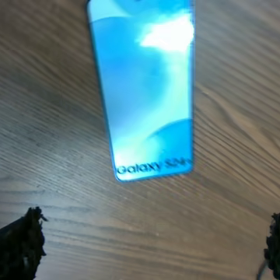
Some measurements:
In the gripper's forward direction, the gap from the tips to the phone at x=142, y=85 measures 5 inches.
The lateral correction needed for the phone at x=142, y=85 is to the left.
